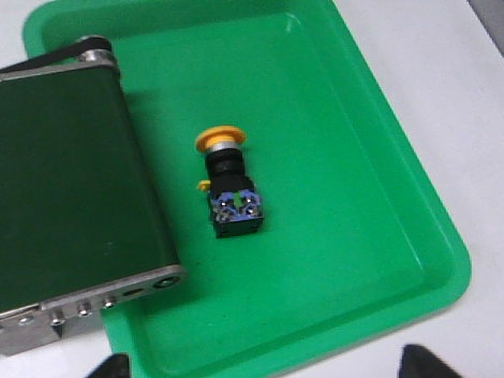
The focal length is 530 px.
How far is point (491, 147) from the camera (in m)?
0.478
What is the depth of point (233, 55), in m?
0.466
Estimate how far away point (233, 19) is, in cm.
47.6
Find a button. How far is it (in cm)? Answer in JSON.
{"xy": [228, 183], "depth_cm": 37.6}
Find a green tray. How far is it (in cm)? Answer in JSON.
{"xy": [395, 230], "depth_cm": 42.5}
